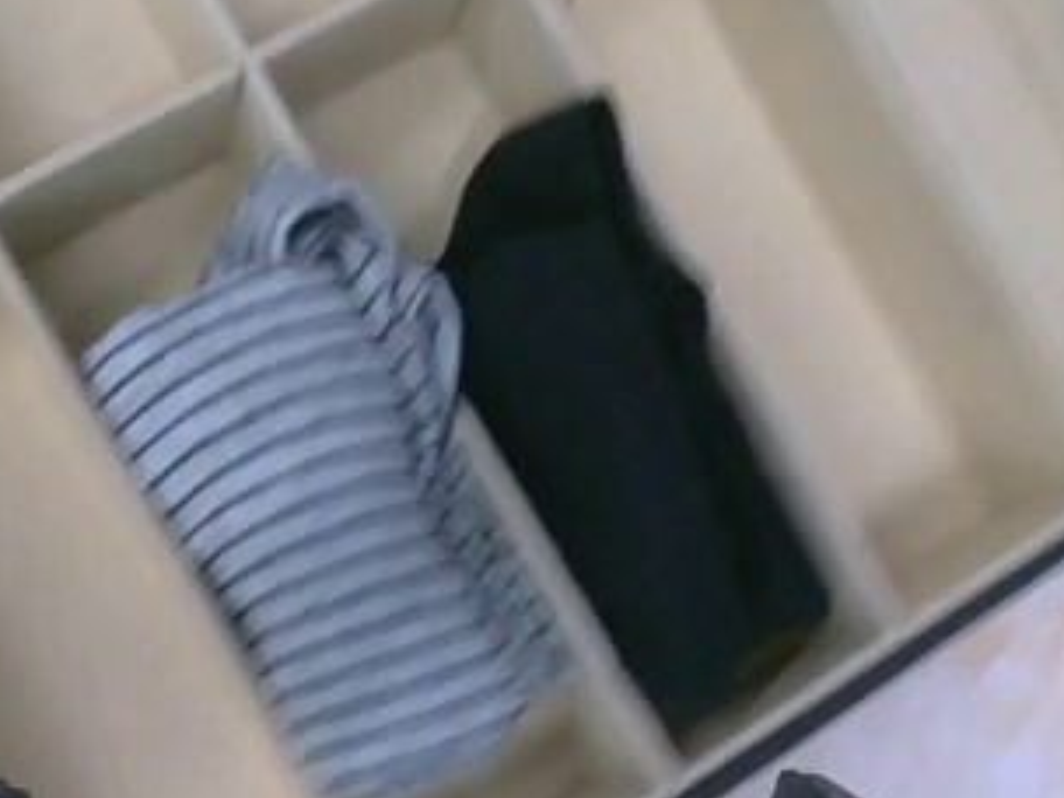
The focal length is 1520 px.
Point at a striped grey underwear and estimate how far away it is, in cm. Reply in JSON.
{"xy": [274, 379], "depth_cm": 26.7}
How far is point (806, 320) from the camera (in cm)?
35.0
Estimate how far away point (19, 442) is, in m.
0.315
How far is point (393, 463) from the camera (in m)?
0.273
